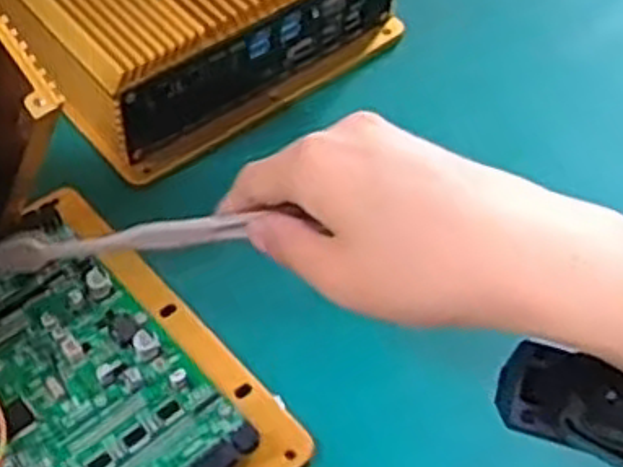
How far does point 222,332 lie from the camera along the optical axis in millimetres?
446

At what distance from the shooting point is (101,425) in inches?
15.99

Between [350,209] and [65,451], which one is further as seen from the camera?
[65,451]

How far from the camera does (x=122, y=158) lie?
0.496m

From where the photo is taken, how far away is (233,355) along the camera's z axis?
44.0cm

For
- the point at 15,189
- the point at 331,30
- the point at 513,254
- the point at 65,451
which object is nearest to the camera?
the point at 513,254

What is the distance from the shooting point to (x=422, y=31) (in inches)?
22.55

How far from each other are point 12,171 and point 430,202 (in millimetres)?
229

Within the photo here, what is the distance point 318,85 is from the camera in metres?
0.548

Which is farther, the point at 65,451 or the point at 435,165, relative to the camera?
the point at 65,451

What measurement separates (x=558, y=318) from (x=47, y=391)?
0.697ft

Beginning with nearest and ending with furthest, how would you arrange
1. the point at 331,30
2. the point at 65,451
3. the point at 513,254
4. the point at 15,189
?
the point at 513,254
the point at 65,451
the point at 15,189
the point at 331,30

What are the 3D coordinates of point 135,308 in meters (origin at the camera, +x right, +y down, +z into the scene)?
(-0.078, 0.033, 0.436)

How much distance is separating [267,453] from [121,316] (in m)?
0.087

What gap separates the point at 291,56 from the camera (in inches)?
20.73

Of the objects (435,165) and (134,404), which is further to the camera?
(134,404)

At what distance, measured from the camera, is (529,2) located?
1.939ft

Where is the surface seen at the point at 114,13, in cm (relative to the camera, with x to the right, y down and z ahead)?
(-9.8, -10.9, 48.2)

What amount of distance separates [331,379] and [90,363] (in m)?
0.102

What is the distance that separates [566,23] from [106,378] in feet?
1.140

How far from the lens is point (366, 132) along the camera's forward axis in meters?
0.339

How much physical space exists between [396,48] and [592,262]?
0.926 ft

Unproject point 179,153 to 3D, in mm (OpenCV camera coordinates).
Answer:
(-68, -41, 504)
